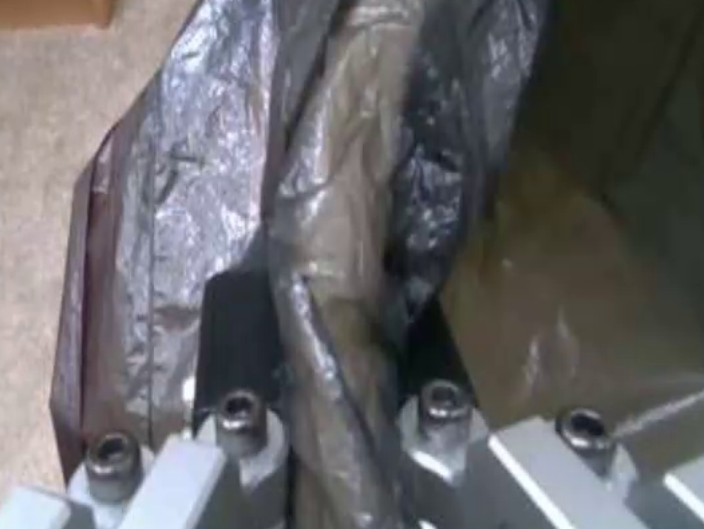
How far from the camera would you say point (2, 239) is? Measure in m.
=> 0.65
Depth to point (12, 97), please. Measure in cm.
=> 79
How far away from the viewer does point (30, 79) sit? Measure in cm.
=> 81
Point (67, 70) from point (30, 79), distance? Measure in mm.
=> 50
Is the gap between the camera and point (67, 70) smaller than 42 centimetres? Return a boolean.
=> False
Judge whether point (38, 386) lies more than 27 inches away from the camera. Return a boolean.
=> False
